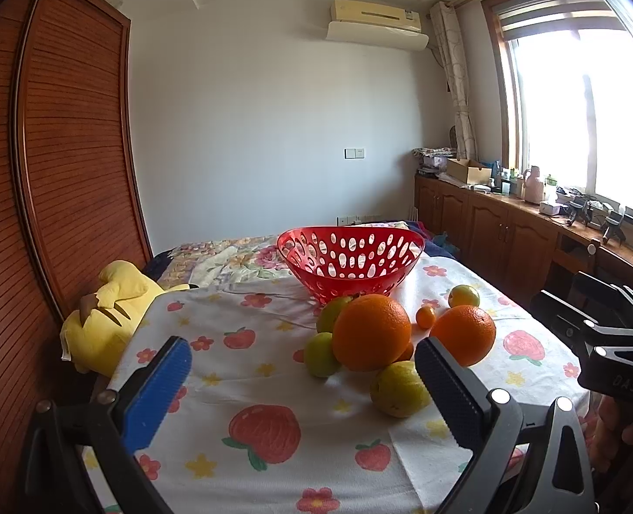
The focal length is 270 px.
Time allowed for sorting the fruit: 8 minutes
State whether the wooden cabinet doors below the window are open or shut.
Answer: Shut
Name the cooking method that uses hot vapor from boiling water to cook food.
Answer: Steaming
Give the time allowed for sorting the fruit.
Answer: 8 minutes
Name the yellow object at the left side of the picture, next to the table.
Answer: A plush toy
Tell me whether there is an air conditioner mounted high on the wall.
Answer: Yes, there is an air conditioner high on the wall.
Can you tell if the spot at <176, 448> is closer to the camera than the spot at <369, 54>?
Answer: Yes.
